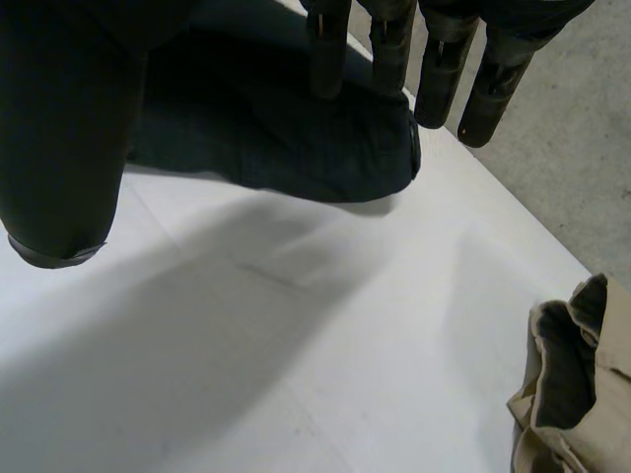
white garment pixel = not visible
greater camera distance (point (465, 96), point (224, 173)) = point (465, 96)
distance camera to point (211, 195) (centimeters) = 23
